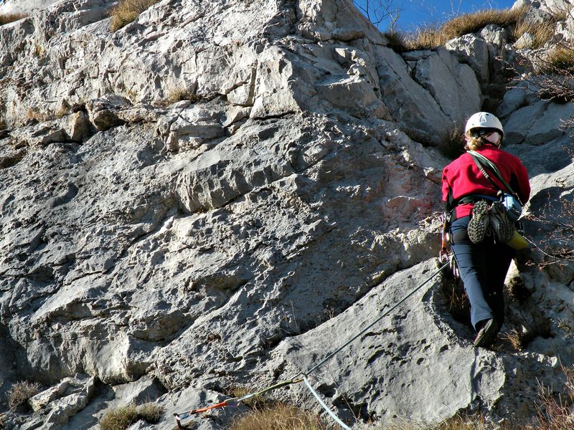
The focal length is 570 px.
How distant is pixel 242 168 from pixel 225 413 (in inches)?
105

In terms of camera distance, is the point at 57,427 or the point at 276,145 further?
the point at 276,145

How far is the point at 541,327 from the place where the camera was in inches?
190

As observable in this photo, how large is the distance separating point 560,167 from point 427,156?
1431 mm

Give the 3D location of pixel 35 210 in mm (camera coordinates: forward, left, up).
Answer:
(7133, 3160, 59)

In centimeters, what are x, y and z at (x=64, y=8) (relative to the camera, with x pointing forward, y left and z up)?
(979, 384, 356)

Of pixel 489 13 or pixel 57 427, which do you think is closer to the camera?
pixel 57 427

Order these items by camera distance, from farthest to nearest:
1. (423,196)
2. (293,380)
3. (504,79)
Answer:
(504,79)
(423,196)
(293,380)

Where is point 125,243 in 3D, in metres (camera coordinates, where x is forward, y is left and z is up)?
(6.46, 1.84, -0.32)

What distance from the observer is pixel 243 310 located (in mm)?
5566

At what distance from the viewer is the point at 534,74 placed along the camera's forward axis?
335 inches

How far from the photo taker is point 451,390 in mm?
4473

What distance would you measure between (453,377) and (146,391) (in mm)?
2819

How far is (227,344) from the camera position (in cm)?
539

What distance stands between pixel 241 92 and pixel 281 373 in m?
3.66

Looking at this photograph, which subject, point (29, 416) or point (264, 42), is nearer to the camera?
point (29, 416)

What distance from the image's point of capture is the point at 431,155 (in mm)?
6797

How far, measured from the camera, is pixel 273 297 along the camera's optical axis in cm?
557

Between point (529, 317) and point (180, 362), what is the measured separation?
3213mm

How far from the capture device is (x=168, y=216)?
6.53m

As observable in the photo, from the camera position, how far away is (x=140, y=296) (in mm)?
5945

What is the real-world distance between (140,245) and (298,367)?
7.91 ft

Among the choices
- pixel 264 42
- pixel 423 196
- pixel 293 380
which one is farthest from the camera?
pixel 264 42
